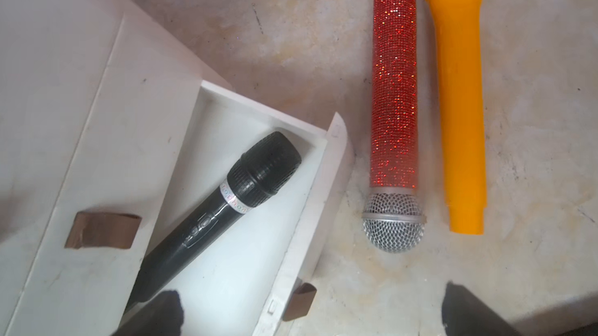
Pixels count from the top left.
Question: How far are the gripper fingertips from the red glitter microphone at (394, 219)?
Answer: 0.129 metres

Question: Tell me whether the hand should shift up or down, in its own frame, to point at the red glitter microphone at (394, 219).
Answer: down

